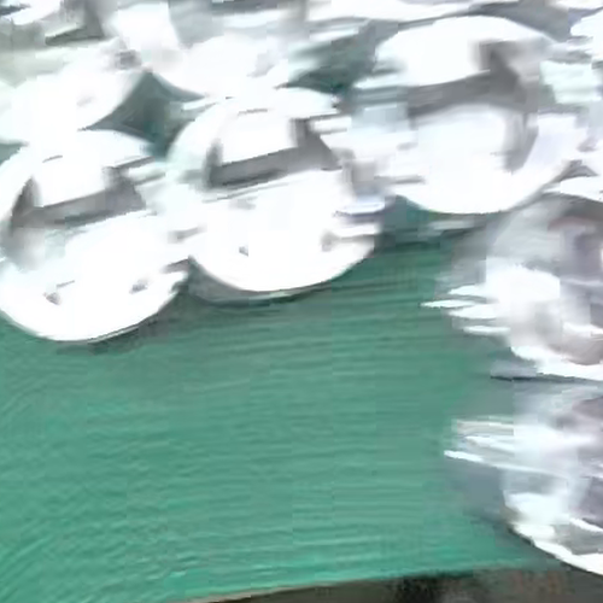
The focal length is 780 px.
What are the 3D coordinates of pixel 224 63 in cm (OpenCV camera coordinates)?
(-4.1, -11.8, 41.0)

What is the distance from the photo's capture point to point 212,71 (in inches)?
16.02

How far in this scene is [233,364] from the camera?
0.46 meters

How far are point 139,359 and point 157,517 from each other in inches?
3.61

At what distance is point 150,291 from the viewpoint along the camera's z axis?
370mm

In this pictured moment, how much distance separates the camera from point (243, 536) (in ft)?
1.46

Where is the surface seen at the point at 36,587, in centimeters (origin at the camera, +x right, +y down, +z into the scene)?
(-14.7, 16.0, 40.6)

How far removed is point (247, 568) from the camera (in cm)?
44.1

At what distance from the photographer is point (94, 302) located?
1.190 ft

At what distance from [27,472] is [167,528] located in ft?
0.28

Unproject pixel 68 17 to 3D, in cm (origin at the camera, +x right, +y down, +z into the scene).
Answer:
(-11.8, -14.0, 39.5)

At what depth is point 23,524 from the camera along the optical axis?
16.17 inches

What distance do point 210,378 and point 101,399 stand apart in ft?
0.21

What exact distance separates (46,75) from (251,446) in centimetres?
23.2

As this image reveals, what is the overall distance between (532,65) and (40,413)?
12.04 inches

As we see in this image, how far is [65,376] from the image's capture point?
0.43 metres

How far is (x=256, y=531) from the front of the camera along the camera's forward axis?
0.45m
